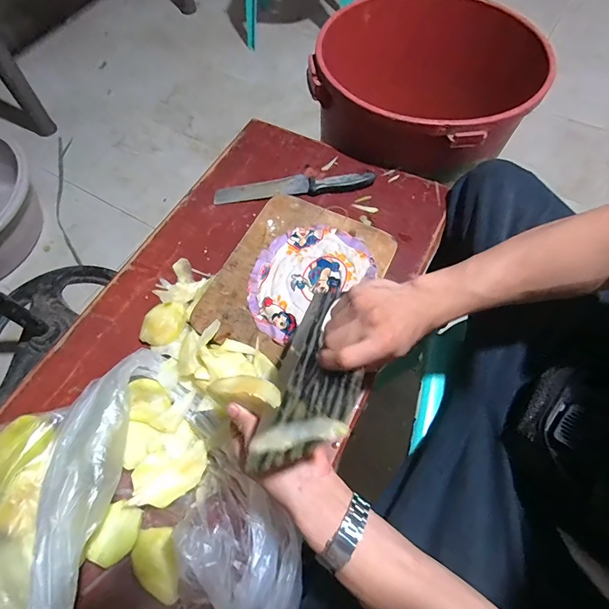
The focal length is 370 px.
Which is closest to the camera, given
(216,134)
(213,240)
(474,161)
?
(213,240)

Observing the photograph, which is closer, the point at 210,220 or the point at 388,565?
the point at 388,565

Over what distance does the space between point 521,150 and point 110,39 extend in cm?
170.5

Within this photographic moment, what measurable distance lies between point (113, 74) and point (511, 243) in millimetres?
1728

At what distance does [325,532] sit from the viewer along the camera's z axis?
325 mm

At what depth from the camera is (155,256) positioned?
0.626 meters

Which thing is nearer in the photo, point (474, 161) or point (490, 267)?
point (490, 267)

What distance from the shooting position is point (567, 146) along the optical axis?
1.249m

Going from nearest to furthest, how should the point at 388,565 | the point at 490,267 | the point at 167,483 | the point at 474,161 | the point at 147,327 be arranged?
the point at 388,565 → the point at 490,267 → the point at 167,483 → the point at 147,327 → the point at 474,161

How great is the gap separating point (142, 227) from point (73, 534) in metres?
0.970

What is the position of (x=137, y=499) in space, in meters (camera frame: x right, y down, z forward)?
(-0.198, 0.230, 0.434)

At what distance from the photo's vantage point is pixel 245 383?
36.9 centimetres

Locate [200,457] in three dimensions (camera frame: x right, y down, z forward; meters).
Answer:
(-0.133, 0.195, 0.470)

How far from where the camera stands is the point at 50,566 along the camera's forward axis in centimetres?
32.9

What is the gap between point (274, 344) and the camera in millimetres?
529

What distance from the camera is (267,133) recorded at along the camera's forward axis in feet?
2.471

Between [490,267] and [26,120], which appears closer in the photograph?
[490,267]

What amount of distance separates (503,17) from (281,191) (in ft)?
1.957

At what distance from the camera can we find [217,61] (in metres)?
1.614

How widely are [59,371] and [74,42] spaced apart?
5.747 feet

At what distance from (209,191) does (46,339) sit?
596mm

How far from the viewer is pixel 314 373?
35.7 centimetres

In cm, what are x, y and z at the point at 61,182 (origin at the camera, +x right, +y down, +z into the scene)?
(-86.5, -43.2, 128.8)
